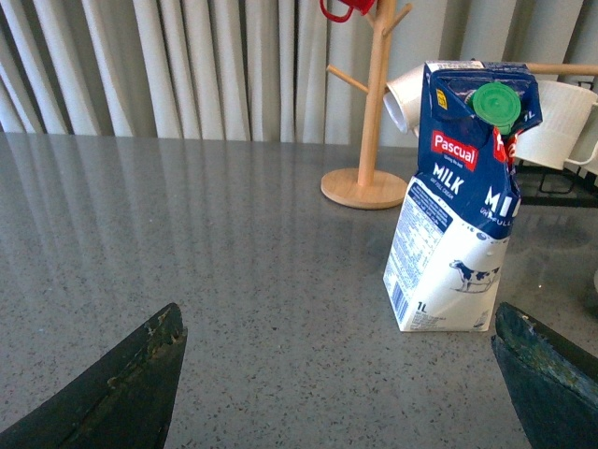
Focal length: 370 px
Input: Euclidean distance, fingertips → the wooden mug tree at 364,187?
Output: That's about 17.6in.
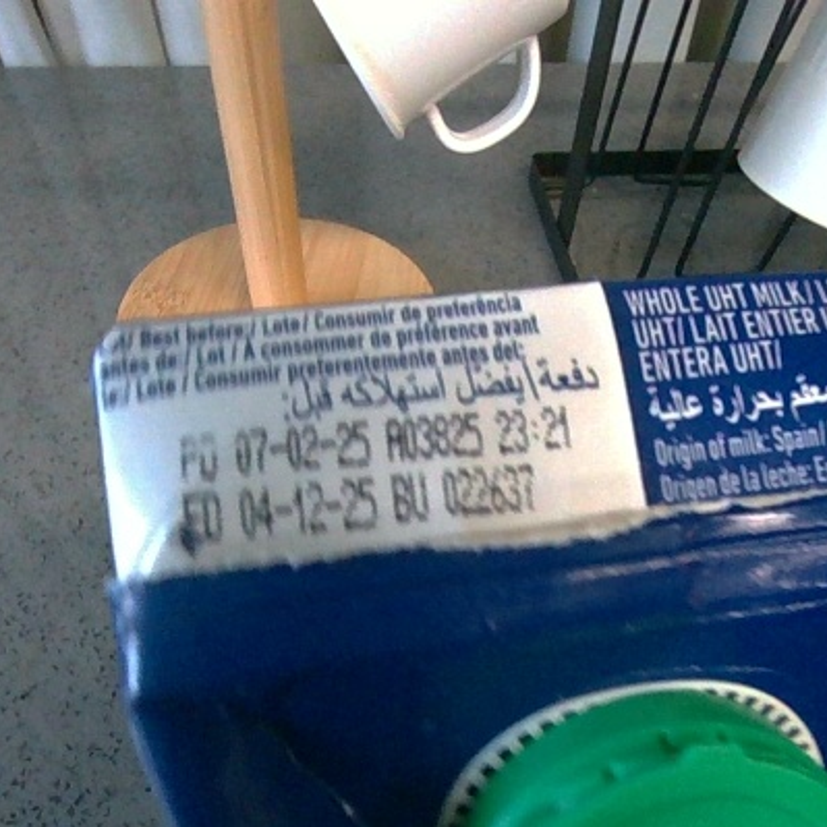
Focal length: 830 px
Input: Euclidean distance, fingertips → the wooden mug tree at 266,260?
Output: That's about 9.6in.
